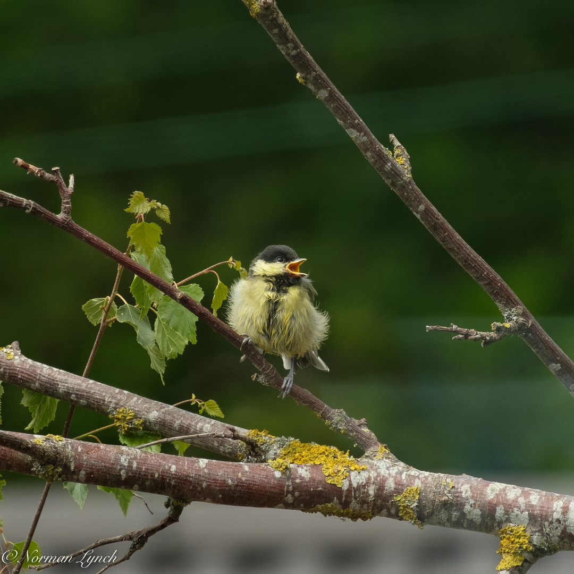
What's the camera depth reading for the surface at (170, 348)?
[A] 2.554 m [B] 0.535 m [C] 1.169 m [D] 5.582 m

[B]

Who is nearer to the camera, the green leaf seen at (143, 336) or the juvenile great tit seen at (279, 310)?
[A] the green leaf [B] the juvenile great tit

[A]

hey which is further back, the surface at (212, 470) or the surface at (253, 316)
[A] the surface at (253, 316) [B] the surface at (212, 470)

[A]

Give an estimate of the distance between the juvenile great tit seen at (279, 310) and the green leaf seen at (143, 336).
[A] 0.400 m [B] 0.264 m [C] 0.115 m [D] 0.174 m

[D]

